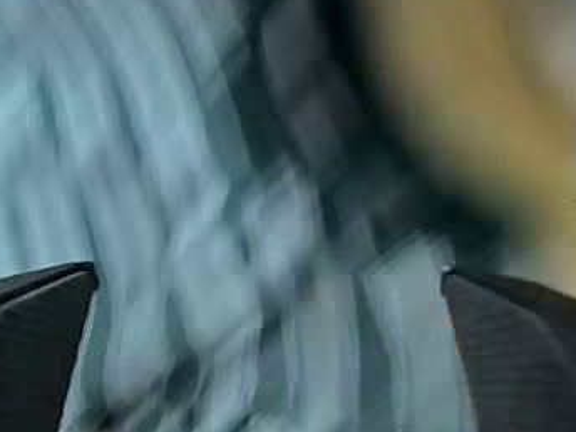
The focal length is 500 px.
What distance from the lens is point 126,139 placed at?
0.746 feet

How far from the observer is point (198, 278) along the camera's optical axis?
0.203 m

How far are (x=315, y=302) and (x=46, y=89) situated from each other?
169 millimetres

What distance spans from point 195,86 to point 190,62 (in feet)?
0.040

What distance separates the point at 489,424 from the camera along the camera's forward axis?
0.082m

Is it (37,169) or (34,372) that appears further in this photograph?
(37,169)

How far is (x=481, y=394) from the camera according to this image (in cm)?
8.5

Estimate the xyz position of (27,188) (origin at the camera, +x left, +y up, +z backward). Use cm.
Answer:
(12.3, 1.3, -23.1)

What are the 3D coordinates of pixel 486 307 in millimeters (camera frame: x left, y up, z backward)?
(-31, -14, -82)

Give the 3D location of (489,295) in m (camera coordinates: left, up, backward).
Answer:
(-0.031, -0.012, -0.081)

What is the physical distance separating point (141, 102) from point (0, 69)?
87mm

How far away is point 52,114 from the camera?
9.43 inches

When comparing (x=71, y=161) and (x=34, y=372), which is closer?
(x=34, y=372)

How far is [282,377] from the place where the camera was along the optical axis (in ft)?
0.615

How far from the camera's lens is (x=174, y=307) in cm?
20.3

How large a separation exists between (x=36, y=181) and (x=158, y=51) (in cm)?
8.4

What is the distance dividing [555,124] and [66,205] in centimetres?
20.6

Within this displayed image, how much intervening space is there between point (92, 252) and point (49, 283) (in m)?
0.146

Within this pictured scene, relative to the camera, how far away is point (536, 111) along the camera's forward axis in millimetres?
204

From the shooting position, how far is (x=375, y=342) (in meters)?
0.185
